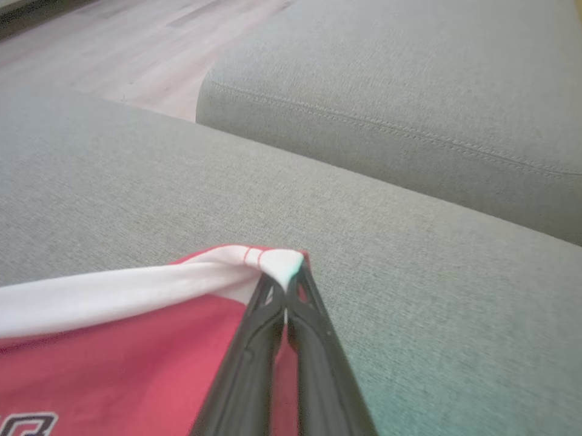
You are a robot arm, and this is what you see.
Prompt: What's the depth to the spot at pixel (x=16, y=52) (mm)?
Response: 1503

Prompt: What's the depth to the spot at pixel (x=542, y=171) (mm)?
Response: 304

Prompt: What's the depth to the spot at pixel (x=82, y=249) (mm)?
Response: 189

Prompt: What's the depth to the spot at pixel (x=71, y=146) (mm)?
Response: 282

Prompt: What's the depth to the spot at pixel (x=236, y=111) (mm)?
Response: 427

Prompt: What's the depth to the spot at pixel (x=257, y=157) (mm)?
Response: 263

